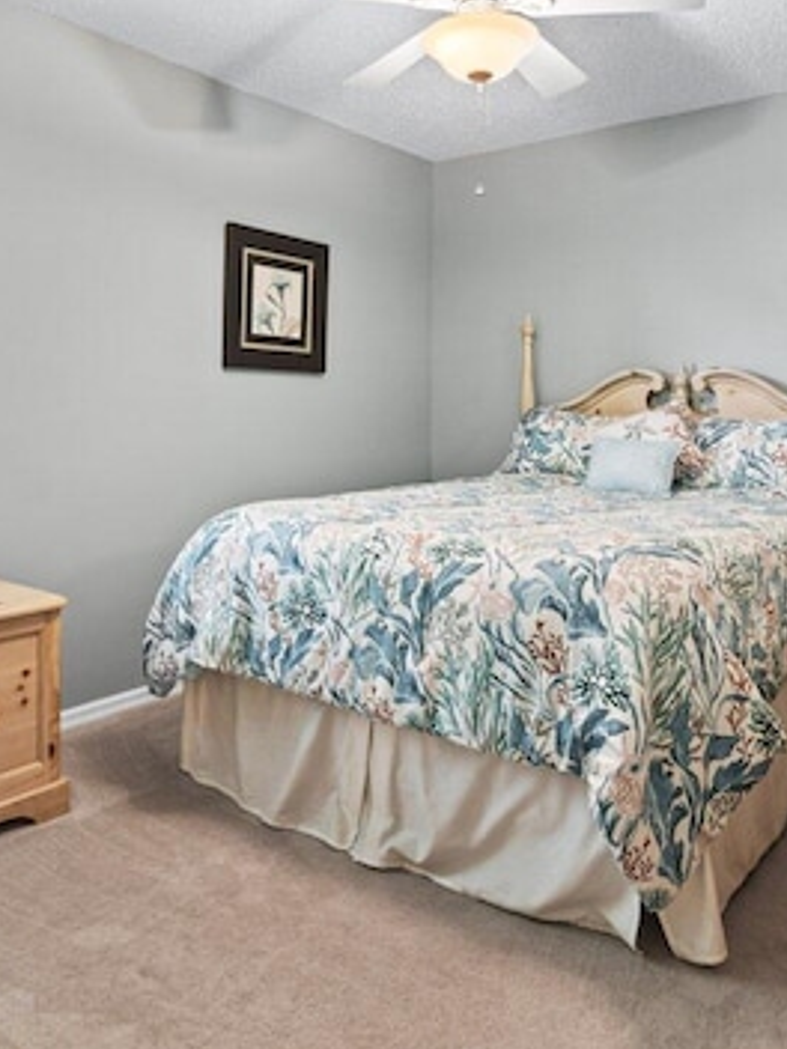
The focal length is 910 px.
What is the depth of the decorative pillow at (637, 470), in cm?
350.4
